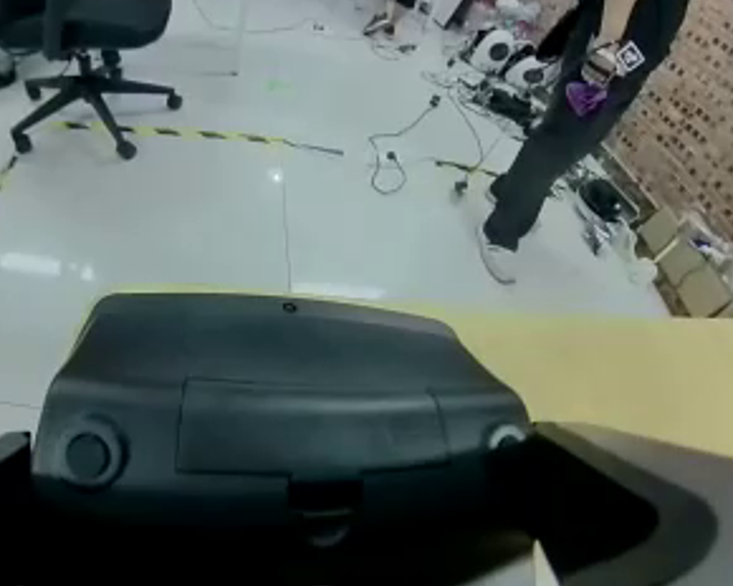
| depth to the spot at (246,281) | 998 millimeters |
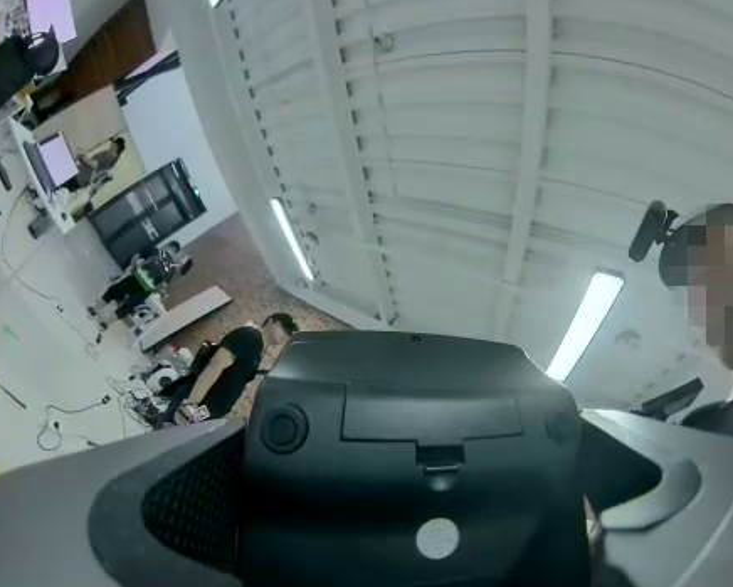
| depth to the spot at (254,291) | 4752 millimeters |
